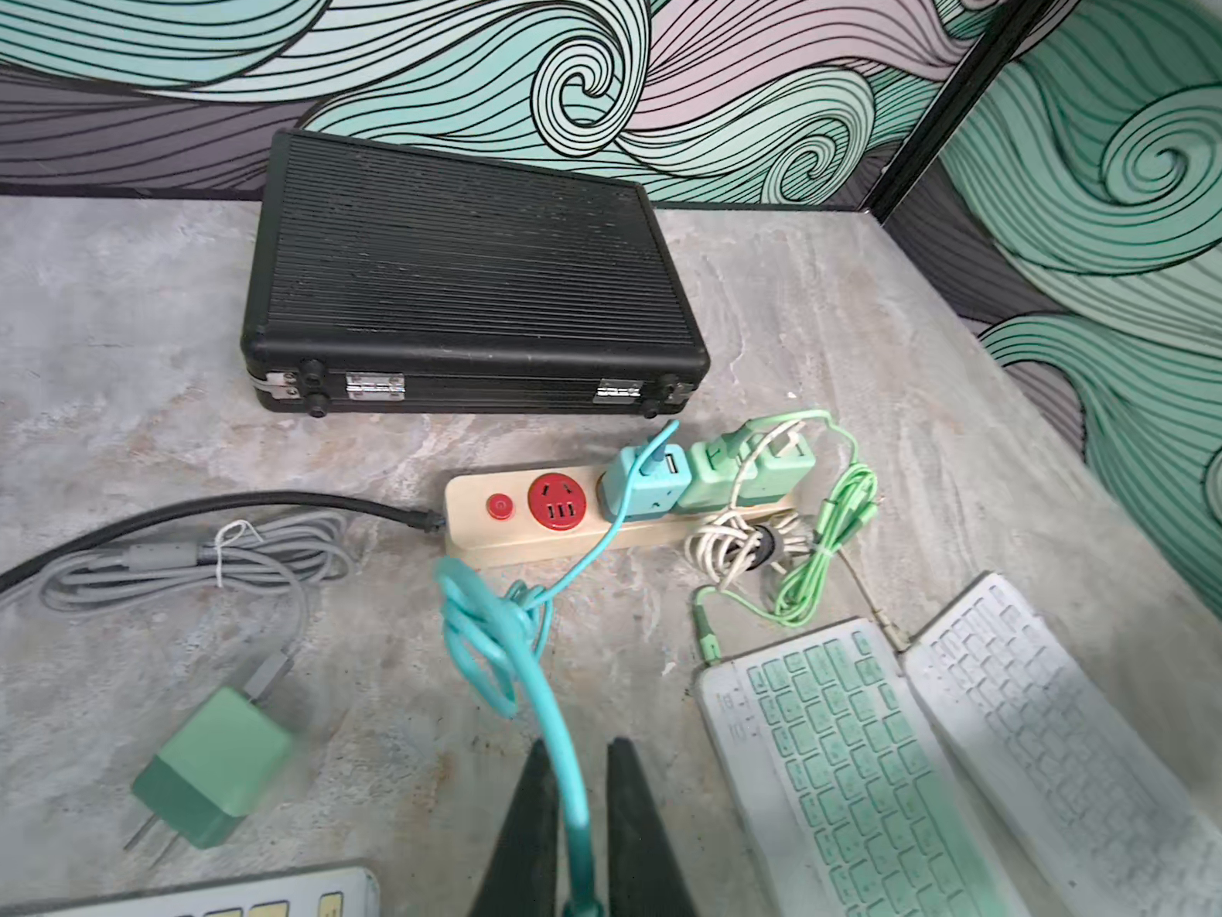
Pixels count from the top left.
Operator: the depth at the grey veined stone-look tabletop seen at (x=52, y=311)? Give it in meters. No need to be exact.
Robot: About 0.33 m
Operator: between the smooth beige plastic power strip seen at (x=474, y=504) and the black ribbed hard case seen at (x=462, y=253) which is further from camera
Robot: The black ribbed hard case
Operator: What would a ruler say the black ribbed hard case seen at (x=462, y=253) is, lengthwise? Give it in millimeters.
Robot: About 291 mm
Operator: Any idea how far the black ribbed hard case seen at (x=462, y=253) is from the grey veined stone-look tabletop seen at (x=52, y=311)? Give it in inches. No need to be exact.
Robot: About 10 in
